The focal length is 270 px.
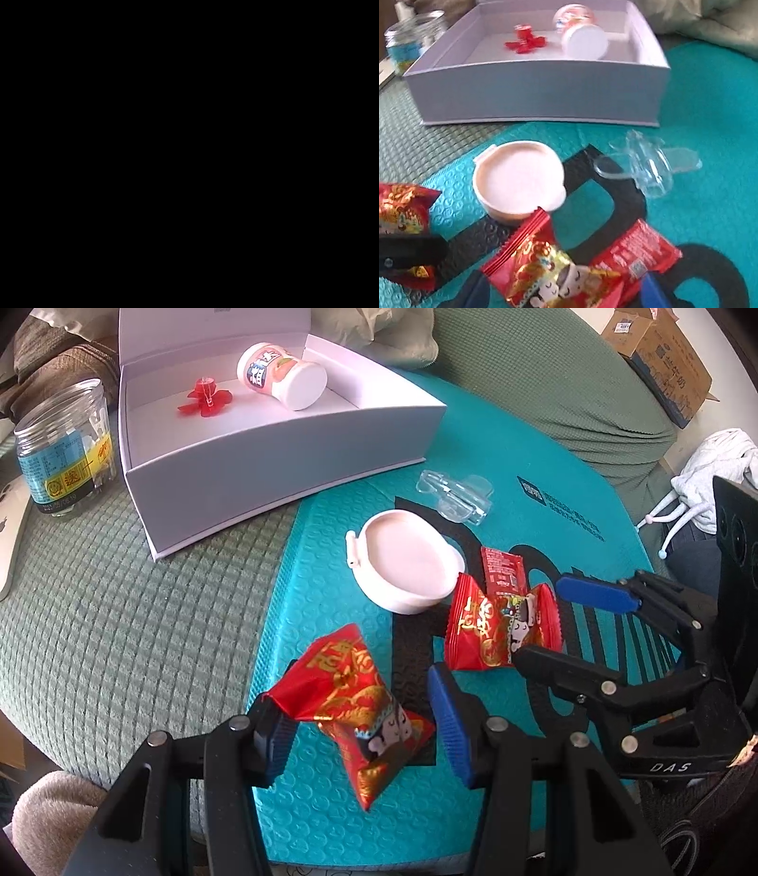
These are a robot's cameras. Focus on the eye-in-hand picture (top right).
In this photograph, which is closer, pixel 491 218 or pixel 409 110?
pixel 491 218

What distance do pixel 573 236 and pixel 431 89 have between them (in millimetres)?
172

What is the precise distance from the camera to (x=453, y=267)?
145mm

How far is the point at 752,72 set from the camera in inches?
13.33

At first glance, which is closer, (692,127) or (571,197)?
(571,197)

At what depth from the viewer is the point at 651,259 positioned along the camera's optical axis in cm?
14.8

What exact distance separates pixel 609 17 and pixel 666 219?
1.022 feet

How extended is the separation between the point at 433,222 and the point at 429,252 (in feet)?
0.148

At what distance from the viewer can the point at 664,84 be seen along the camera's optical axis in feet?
0.665

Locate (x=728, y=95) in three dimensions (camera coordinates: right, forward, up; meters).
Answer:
(0.190, 0.283, 0.078)

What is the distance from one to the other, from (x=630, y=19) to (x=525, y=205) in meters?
0.308

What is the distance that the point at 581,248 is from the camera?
0.525ft

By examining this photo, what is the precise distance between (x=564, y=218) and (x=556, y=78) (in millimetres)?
106

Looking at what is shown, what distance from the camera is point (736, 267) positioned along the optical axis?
0.147 metres

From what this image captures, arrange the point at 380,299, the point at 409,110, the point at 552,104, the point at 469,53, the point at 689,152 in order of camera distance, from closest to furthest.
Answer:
the point at 380,299 < the point at 689,152 < the point at 552,104 < the point at 409,110 < the point at 469,53

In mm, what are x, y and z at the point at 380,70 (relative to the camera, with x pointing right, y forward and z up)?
(-282, 331, 140)

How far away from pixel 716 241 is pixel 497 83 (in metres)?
0.203

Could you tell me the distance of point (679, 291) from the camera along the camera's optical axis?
0.455 ft

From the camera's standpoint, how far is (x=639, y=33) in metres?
0.288

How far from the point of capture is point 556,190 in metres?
0.164

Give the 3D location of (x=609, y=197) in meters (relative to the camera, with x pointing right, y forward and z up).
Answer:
(0.028, 0.186, -0.030)

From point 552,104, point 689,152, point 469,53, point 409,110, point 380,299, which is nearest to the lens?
point 380,299

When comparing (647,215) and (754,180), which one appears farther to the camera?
(754,180)
